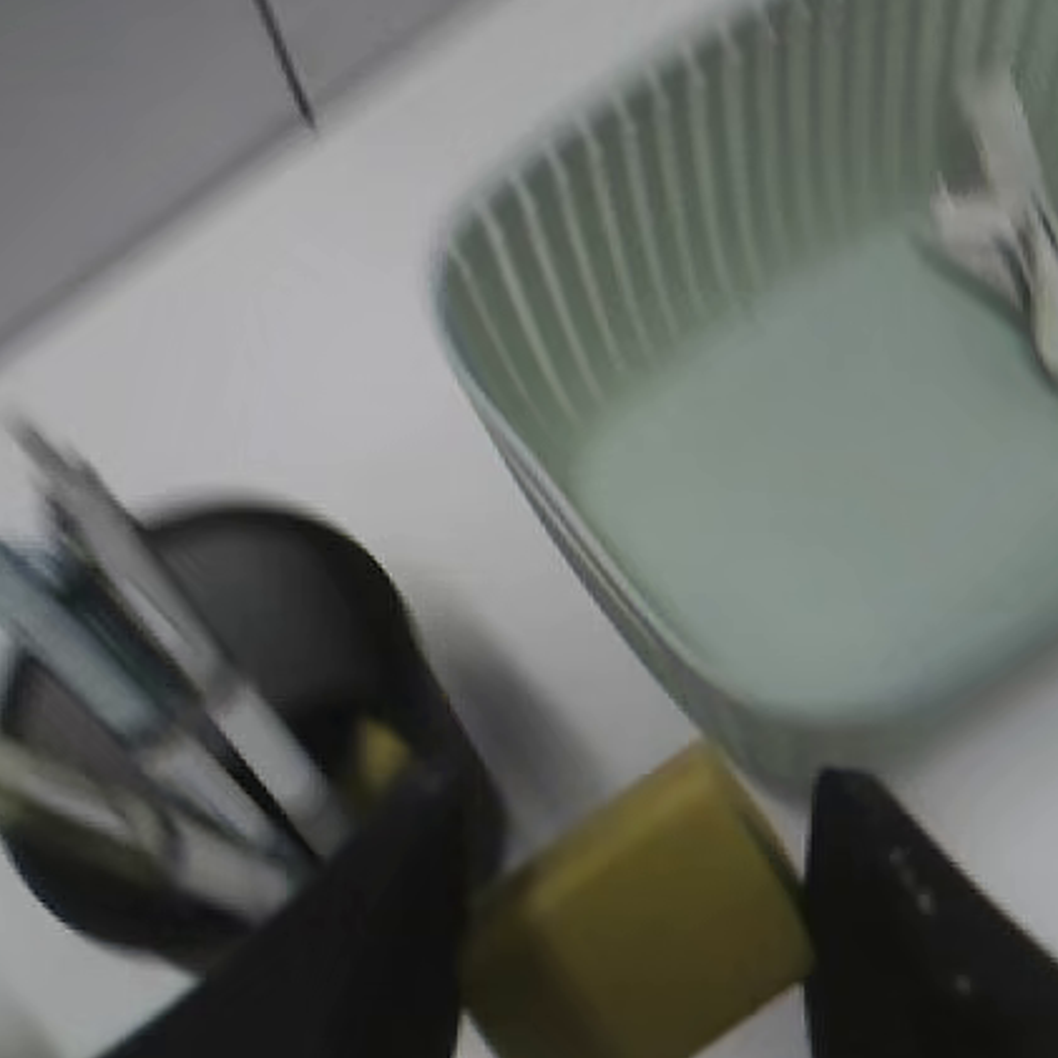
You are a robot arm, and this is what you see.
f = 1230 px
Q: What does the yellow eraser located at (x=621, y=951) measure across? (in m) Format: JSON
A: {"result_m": 0.022}
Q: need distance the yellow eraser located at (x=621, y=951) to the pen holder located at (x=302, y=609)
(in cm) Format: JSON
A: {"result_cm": 12.4}
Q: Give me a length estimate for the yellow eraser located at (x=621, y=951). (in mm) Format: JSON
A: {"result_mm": 31}
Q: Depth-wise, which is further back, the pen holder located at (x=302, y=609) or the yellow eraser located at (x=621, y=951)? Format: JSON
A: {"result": "pen holder"}
